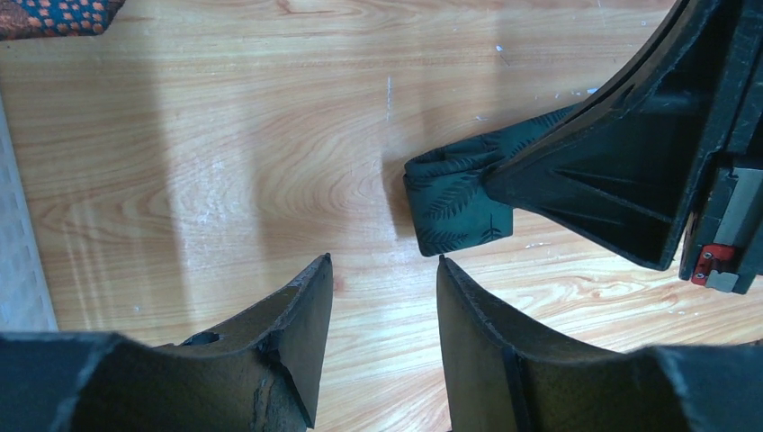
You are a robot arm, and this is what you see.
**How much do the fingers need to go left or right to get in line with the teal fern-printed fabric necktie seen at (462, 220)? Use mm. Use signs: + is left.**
-38

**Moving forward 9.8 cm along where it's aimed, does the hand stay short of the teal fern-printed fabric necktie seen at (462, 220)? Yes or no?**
no

